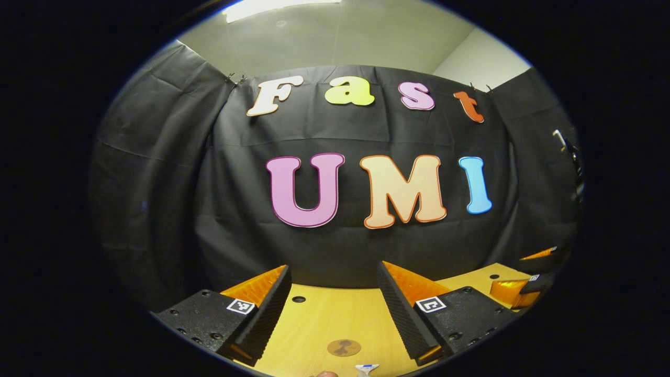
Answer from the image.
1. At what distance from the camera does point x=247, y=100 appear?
Looks like 74.5 cm.
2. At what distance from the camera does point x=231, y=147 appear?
Looks like 66.8 cm.
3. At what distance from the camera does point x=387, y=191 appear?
Looks like 59.9 cm.
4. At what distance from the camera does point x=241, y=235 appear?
Looks like 61.5 cm.
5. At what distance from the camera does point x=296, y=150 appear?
Looks like 65.1 cm.
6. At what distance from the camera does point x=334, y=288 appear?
Looks like 57.5 cm.
